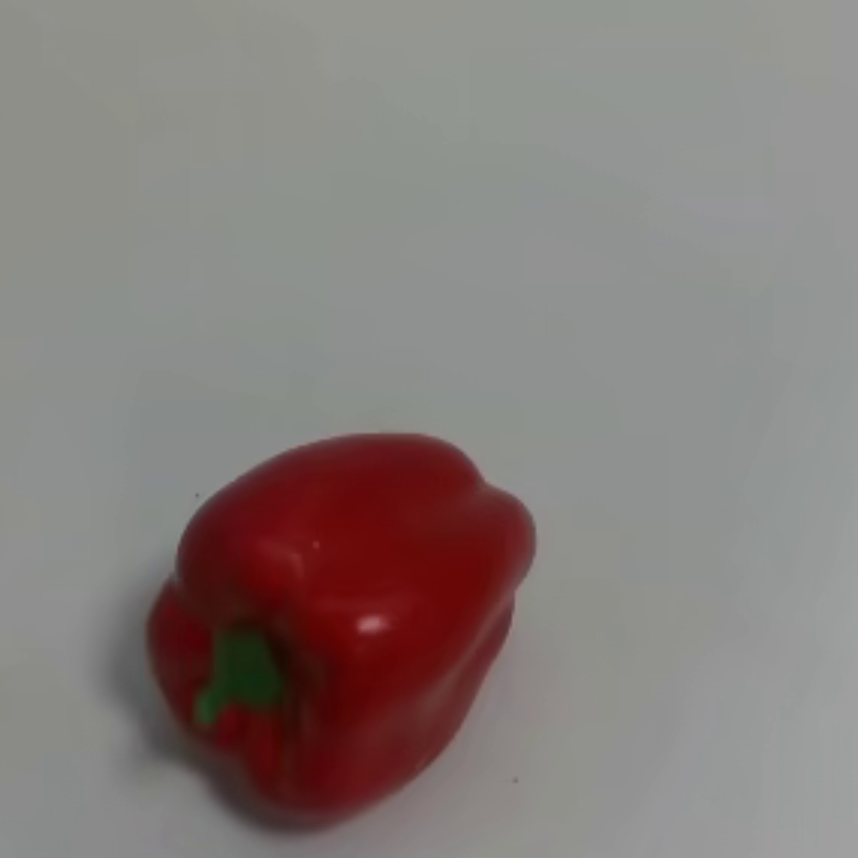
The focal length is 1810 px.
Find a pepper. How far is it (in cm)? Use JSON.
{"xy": [332, 609], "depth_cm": 37.3}
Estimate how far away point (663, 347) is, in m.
0.524
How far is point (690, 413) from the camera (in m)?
0.507
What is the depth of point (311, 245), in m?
0.553
